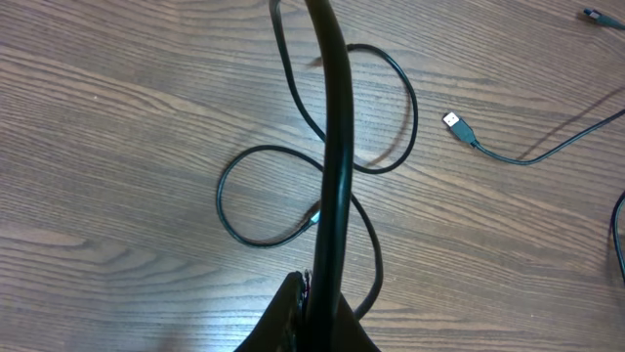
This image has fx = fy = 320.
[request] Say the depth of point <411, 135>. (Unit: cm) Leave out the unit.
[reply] 35.8
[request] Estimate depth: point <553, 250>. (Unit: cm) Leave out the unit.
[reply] 39.8
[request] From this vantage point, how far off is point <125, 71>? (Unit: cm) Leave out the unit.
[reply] 30.8
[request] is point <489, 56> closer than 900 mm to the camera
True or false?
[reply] true
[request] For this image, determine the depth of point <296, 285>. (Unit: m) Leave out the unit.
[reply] 0.084
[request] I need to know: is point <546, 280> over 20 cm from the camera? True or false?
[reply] true
